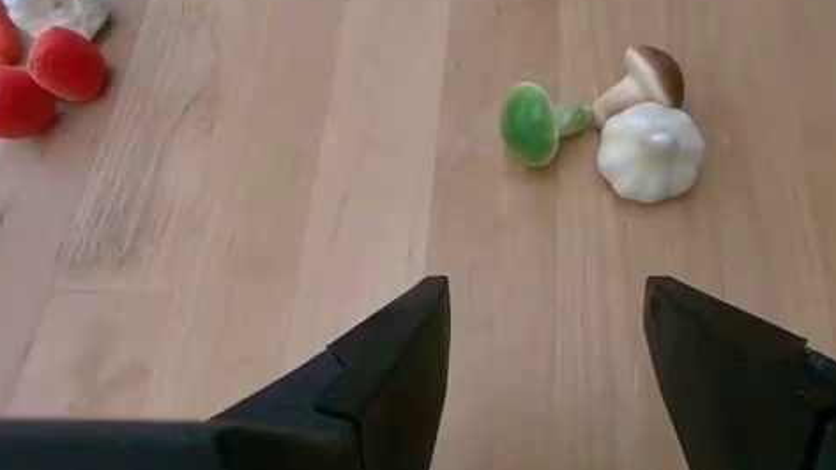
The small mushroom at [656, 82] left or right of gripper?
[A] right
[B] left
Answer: A
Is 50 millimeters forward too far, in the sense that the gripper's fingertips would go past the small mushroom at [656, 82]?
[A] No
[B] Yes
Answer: A
